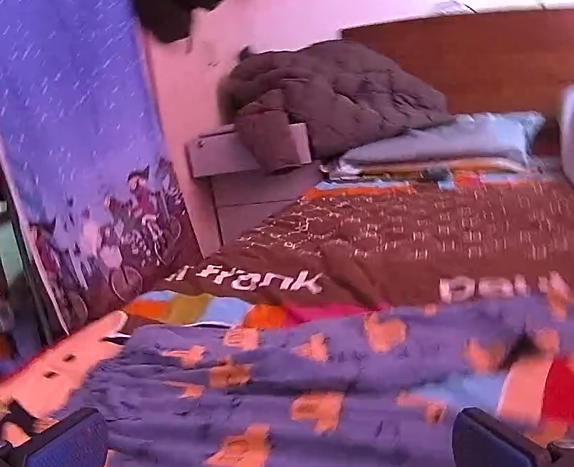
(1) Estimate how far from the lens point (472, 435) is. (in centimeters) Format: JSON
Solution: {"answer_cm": 11.0}
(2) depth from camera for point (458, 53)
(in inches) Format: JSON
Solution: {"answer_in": 74.1}
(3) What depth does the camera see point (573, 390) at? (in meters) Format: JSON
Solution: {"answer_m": 0.408}
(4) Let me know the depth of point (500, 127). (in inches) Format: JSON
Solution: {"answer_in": 65.6}
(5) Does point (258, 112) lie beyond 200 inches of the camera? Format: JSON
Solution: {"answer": false}
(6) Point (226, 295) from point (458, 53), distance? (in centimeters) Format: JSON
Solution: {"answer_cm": 154.5}
